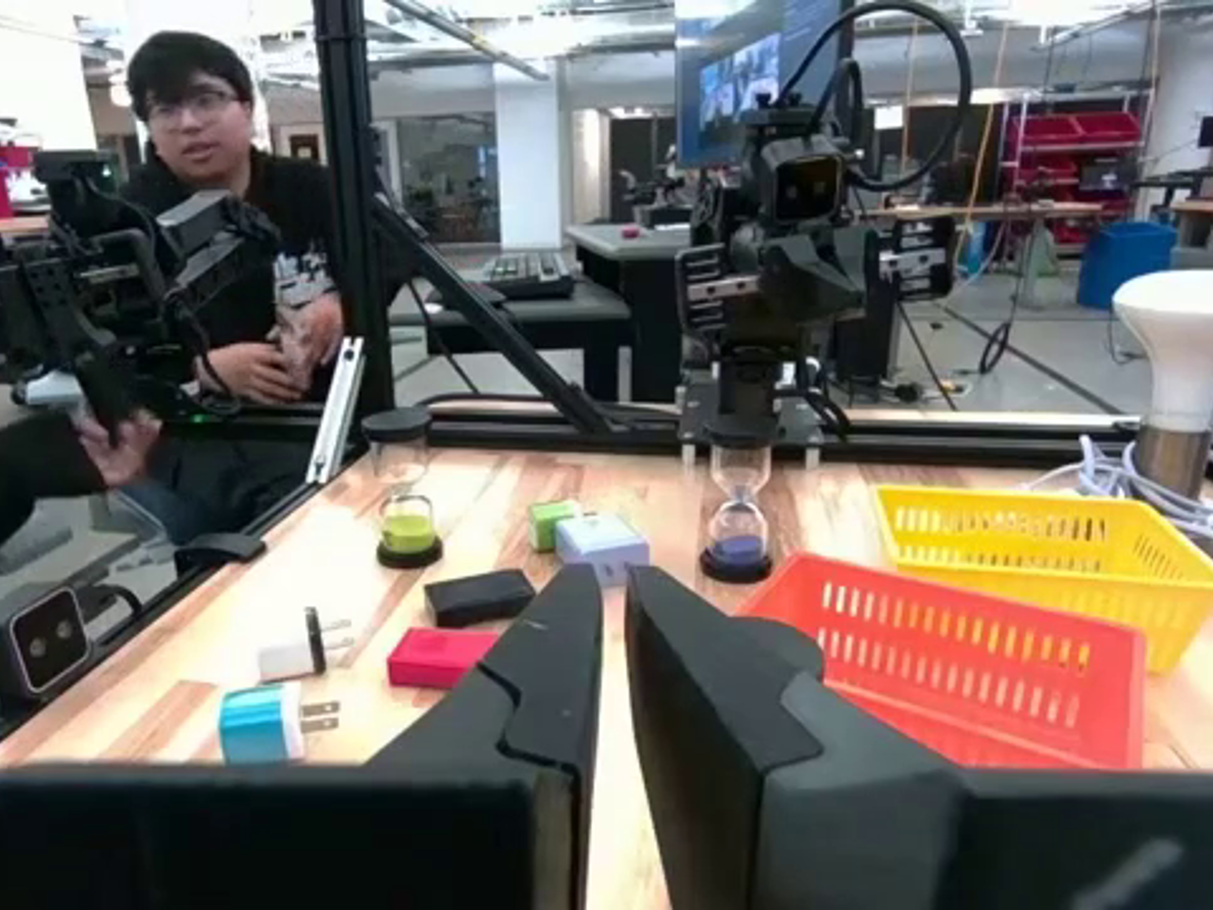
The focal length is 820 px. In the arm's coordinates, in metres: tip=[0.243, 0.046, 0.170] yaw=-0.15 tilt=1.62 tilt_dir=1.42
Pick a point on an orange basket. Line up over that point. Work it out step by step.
Orange basket: pixel (964, 663)
Going straight down, the gripper lands: below the image
Gap right in the image ~ 0.193 m
Gap up in the image ~ 0.251 m
Image right, in the arm's axes = (cos(yaw), sin(yaw)) = (cos(-0.15), sin(-0.15)) = (0.989, -0.149)
Image up, in the arm's axes = (-sin(yaw), cos(yaw)) = (0.149, 0.989)
Move = gap right * image right + gap up * image up = 0.193 * (0.989, -0.149) + 0.251 * (0.149, 0.989) = (0.228, 0.219) m
Goal = tip + move = (0.243, 0.046) + (0.228, 0.219) = (0.471, 0.265) m
Distance to move = sqrt(0.228**2 + 0.219**2) = 0.316 m
Lined up before the move (within 0.02 m)? 0.316 >= 0.02, so no
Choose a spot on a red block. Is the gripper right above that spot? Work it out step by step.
Red block: pixel (443, 661)
Going straight down, the gripper lands: below the image
Gap right in the image ~ -0.063 m
Gap up in the image ~ 0.271 m
Image right, in the arm's axes = (cos(yaw), sin(yaw)) = (cos(-0.15), sin(-0.15)) = (0.989, -0.149)
Image up, in the arm's axes = (-sin(yaw), cos(yaw)) = (0.149, 0.989)
Move = gap right * image right + gap up * image up = -0.063 * (0.989, -0.149) + 0.271 * (0.149, 0.989) = (-0.022, 0.277) m
Goal = tip + move = (0.243, 0.046) + (-0.022, 0.277) = (0.221, 0.323) m
Distance to move = sqrt((-0.022)**2 + 0.277**2) = 0.278 m
Lined up (within 0.02 m)? 0.278 >= 0.02, so no
